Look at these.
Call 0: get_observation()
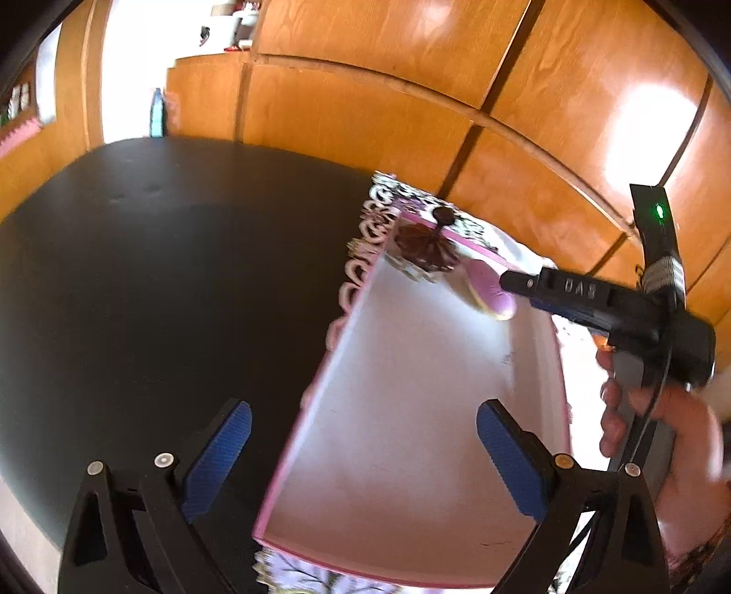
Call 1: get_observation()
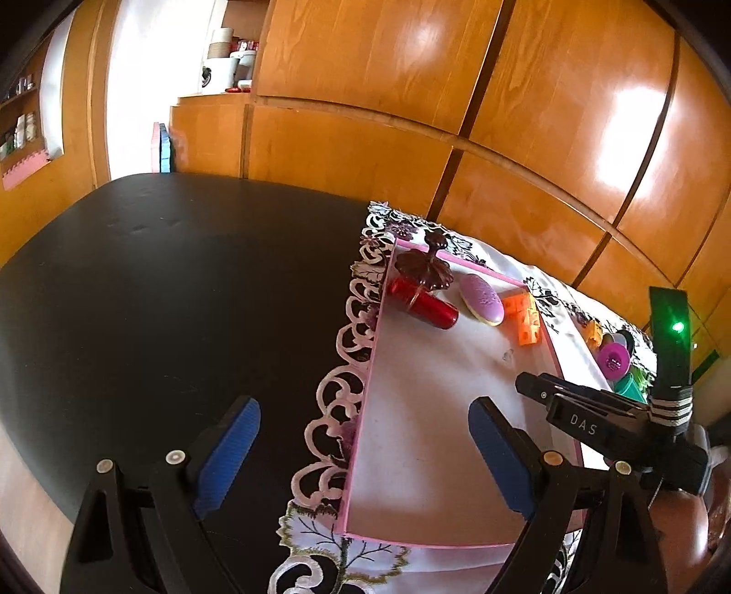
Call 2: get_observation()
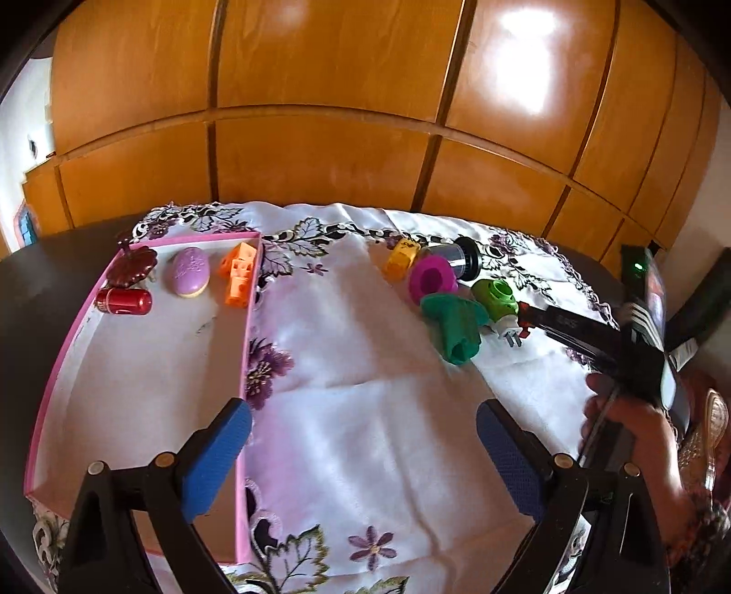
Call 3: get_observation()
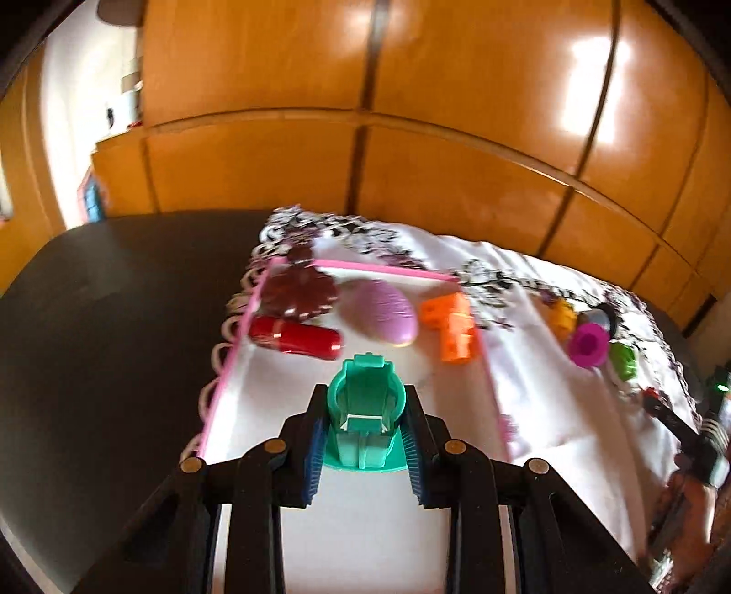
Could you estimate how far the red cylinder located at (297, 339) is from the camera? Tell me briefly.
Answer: Roughly 20.5 centimeters.
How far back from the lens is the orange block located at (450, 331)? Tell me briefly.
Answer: 22.4 centimeters or so.
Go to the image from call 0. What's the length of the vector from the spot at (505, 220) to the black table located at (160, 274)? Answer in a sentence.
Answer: They're about 51.0 centimeters apart.
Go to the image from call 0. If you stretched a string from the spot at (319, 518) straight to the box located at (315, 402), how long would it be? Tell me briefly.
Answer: 6.9 centimeters or so.
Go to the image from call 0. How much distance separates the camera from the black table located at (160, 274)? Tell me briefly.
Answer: Looks like 18.7 centimeters.
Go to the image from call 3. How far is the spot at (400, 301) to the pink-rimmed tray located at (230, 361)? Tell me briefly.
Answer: 14.4 centimeters or so.
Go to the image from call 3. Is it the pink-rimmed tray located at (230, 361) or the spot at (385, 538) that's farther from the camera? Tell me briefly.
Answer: The pink-rimmed tray located at (230, 361).
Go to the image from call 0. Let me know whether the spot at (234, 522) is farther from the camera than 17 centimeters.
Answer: nope
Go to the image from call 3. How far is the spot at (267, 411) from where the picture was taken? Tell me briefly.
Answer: Roughly 18.2 centimeters.
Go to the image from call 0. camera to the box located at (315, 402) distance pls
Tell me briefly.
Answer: Roughly 16.1 centimeters from the viewpoint.
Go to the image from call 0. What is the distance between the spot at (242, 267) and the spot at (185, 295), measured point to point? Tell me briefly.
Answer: Roughly 5.3 centimeters in a straight line.
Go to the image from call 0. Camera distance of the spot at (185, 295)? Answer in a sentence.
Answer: It's roughly 18.3 centimeters from the lens.
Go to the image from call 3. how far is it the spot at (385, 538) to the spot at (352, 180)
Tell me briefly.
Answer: About 43.6 centimeters.
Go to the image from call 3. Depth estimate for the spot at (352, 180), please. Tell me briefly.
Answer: Somewhere near 39.5 centimeters.
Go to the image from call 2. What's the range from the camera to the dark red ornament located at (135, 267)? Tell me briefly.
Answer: 21.4 centimeters from the camera.
